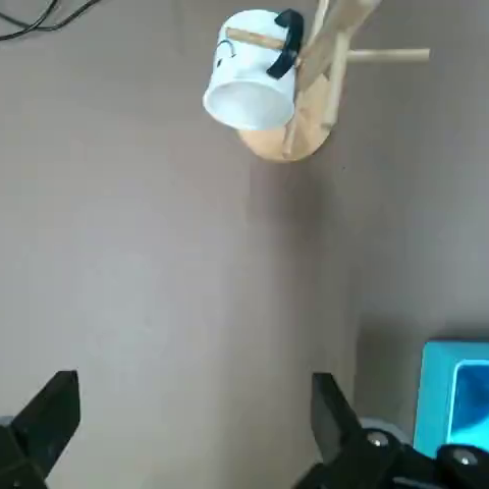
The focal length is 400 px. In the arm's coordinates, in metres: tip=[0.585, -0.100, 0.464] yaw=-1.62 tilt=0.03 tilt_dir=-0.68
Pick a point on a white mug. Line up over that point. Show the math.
White mug: pixel (250, 94)
Spot straight below the gripper: (213, 252)
Error right in the picture ≈ 0.039 m
Error up in the picture ≈ 0.176 m
Picture right, in the arm's axes = (cos(yaw), sin(yaw)) = (cos(-1.62), sin(-1.62)) = (-0.049, -0.999)
Picture up, in the arm's axes = (-sin(yaw), cos(yaw)) = (0.999, -0.049)
Move = error right × picture right + error up × picture up = 0.039 × (-0.049, -0.999) + 0.176 × (0.999, -0.049) = (0.174, -0.048) m
New position = tip + move = (0.585, -0.100) + (0.174, -0.048) = (0.759, -0.148) m
Distance to move = √(0.174² + (-0.048)²) = 0.180 m
Lined up to begin with (within 0.02 m)? 0.180 ≥ 0.02, so no
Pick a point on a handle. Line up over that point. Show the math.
Handle: pixel (290, 19)
Spot straight below the gripper: (213, 252)
Error right in the picture ≈ 0.075 m
Error up in the picture ≈ 0.238 m
Picture right, in the arm's axes = (cos(yaw), sin(yaw)) = (cos(-1.62), sin(-1.62)) = (-0.049, -0.999)
Picture up, in the arm's axes = (-sin(yaw), cos(yaw)) = (0.999, -0.049)
Move = error right × picture right + error up × picture up = 0.075 × (-0.049, -0.999) + 0.238 × (0.999, -0.049) = (0.234, -0.087) m
New position = tip + move = (0.585, -0.100) + (0.234, -0.087) = (0.819, -0.187) m
Distance to move = √(0.234² + (-0.087)²) = 0.250 m
Lined up to begin with (within 0.02 m)? 0.250 ≥ 0.02, so no
